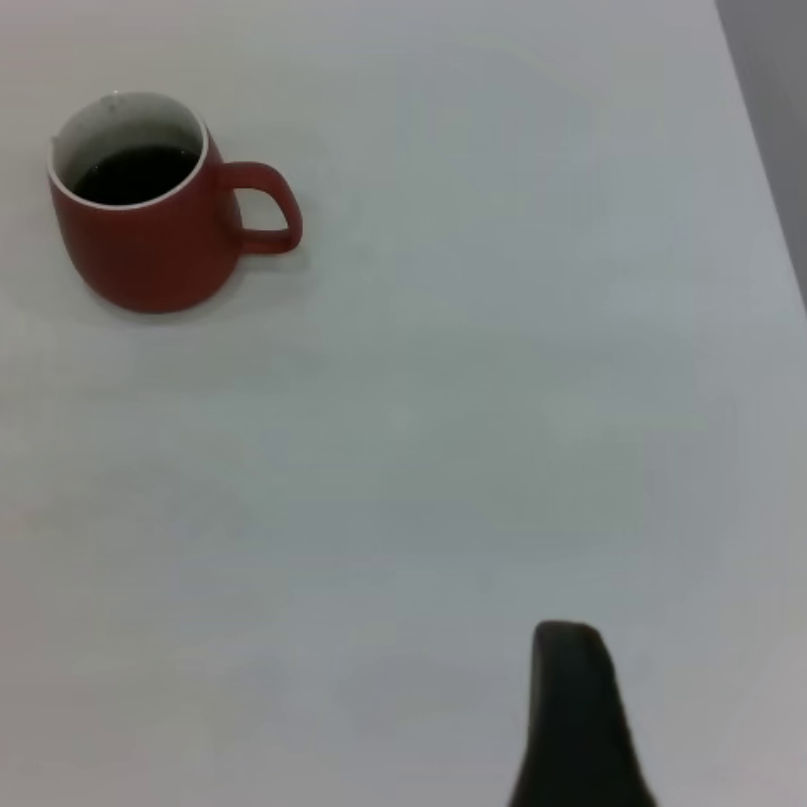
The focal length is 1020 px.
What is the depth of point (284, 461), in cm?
53.4
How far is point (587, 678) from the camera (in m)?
0.116
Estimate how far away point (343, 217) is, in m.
0.617
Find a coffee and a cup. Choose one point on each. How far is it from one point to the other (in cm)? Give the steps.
Coffee: at (135, 175), depth ≈ 56.9 cm
Cup: at (153, 256), depth ≈ 53.5 cm
Gap in the image plane ≈ 5.3 cm
Depth gap = 56.9 − 53.5 = 3.4 cm
Distance = √(gap in the image plane² + depth gap²) = √(5.3² + 3.4²) = 6.3 cm
